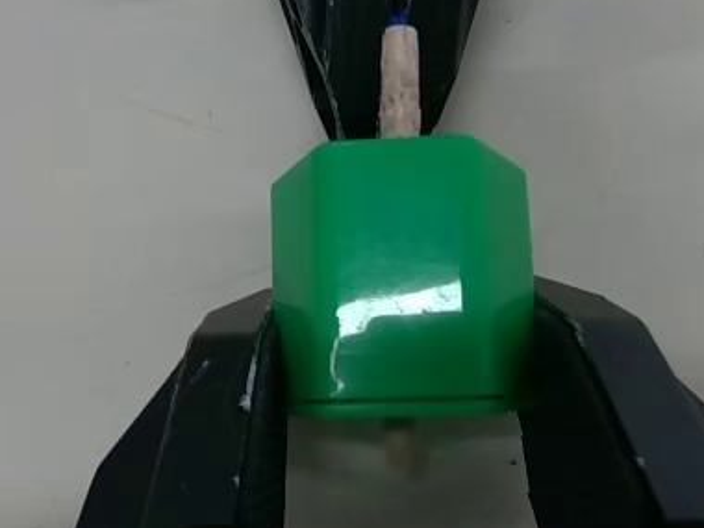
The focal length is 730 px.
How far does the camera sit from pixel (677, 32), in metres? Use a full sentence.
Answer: Pixel (677, 32) has a depth from the camera of 0.11 metres.
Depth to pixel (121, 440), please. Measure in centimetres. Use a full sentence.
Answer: The estimated depth of pixel (121, 440) from the camera is 7 centimetres.
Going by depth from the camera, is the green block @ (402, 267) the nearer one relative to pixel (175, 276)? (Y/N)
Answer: Y.
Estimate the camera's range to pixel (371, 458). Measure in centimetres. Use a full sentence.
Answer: Relative to the camera, pixel (371, 458) sits at a depth of 9 centimetres.
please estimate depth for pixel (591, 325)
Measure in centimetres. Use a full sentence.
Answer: Looking through the camera, pixel (591, 325) is about 8 centimetres away.
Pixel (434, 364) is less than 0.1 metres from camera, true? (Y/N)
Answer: Y.
